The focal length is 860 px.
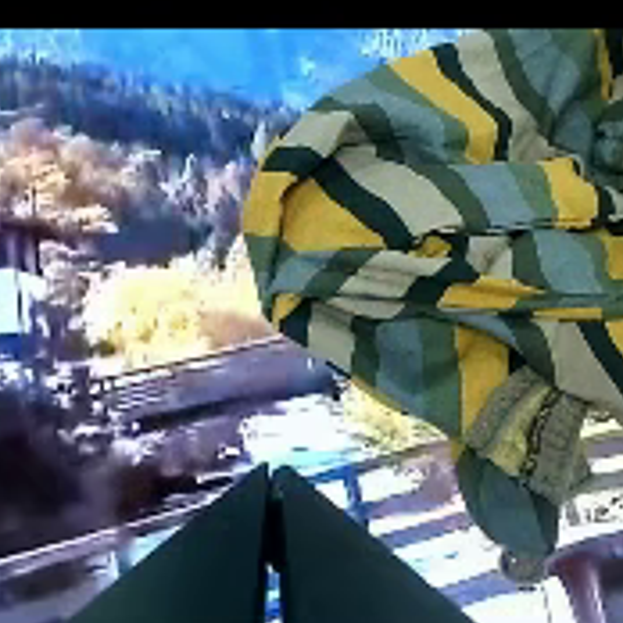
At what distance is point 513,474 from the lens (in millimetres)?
388

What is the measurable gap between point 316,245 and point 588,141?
148 millimetres

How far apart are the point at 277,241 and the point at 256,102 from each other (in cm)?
10.9

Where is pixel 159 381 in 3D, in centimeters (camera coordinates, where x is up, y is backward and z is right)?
(-3.4, -41.2, -7.3)

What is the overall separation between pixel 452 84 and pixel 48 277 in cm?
21.5

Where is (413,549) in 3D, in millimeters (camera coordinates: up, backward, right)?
(-111, -401, 48)

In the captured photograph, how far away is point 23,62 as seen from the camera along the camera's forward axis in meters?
0.458

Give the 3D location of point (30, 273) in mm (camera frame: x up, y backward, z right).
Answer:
(19, -420, -139)

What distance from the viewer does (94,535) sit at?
0.386 m

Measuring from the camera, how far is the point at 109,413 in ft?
1.324

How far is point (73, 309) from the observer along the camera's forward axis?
418 mm

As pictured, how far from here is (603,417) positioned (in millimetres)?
416

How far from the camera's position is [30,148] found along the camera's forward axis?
1.450 feet

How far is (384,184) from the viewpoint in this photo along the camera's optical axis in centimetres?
37.5

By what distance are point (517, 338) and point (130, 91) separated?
0.241m

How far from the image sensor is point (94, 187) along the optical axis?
439mm

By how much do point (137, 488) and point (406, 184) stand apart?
0.184 metres

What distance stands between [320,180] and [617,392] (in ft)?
0.531
